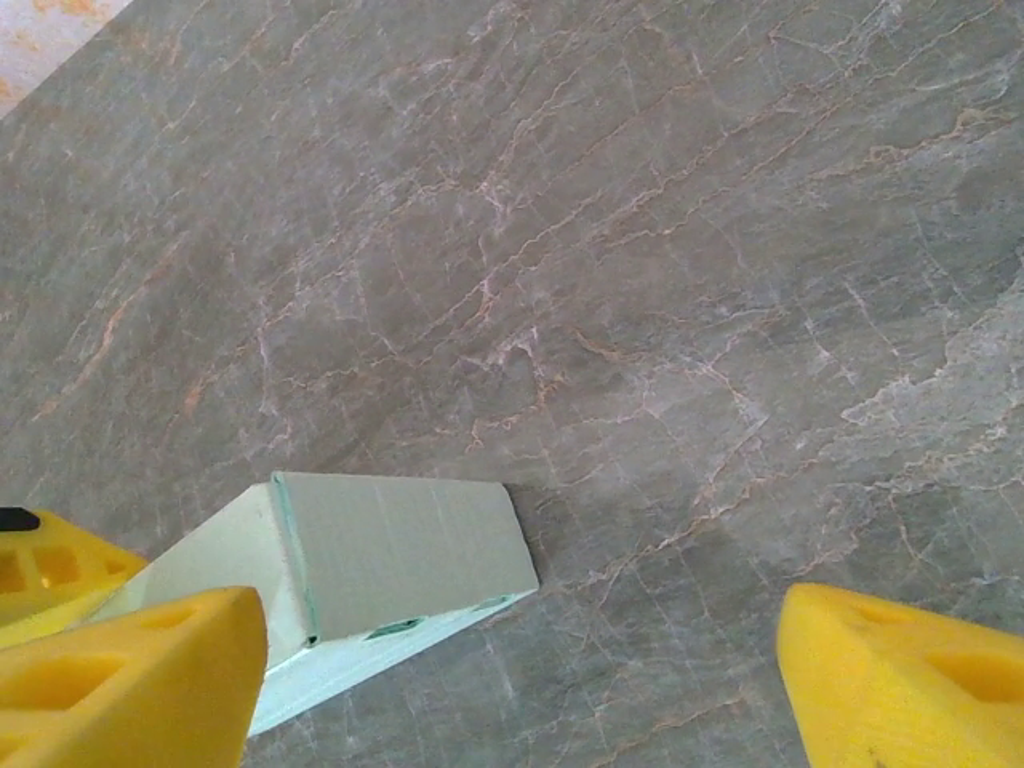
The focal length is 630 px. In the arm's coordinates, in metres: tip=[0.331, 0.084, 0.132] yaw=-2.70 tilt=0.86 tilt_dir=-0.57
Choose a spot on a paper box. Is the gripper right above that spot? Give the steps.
Paper box: pixel (400, 552)
Going straight down, the gripper lands at: (722, 574)
Offset right in the picture ≈ -0.065 m
Offset up in the picture ≈ 0.008 m
Picture right, in the arm's axes = (cos(yaw), sin(yaw)) = (cos(-2.70), sin(-2.70)) = (-0.904, -0.427)
Picture up, in the arm's axes = (-sin(yaw), cos(yaw)) = (0.427, -0.904)
Move = offset right · picture right + offset up · picture up = -0.065 · (-0.904, -0.427) + 0.008 · (0.427, -0.904) = (0.062, 0.021) m
Goal = tip + move = (0.331, 0.084) + (0.062, 0.021) = (0.393, 0.105) m
Distance to move = √(0.062² + 0.021²) = 0.065 m
Lined up (within 0.02 m)? 0.065 ≥ 0.02, so no
